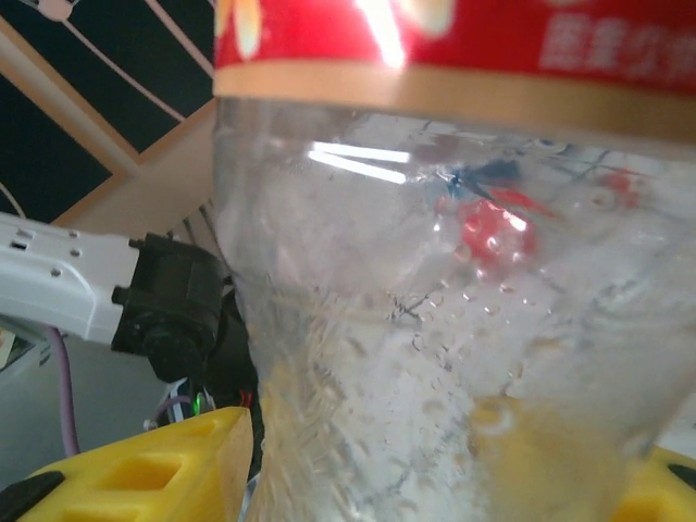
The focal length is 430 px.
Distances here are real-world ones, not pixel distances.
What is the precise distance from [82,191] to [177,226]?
12.9 cm

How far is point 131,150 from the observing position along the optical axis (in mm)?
551

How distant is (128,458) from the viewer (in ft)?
0.228

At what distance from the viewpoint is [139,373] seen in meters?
0.493

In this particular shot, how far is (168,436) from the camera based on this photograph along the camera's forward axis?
7.4cm

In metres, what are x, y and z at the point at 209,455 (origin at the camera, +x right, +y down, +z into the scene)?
(-0.023, 0.031, 0.069)

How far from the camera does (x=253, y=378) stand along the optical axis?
375 millimetres

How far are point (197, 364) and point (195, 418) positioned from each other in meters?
0.260

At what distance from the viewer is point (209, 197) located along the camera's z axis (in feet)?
2.077

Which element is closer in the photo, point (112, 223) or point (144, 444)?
point (144, 444)

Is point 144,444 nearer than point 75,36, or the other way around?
point 144,444

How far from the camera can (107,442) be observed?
44.8 cm

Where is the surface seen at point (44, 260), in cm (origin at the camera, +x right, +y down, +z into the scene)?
(-19.0, -0.3, 26.7)

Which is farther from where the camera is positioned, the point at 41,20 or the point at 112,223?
the point at 112,223

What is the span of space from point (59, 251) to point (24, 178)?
12.91 inches

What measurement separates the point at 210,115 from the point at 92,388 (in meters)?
0.374

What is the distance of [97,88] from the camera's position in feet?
1.633

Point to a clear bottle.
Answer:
(435, 326)
